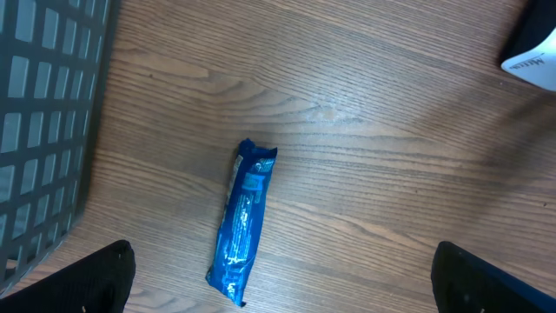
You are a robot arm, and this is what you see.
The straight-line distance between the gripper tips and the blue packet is 22 cm.
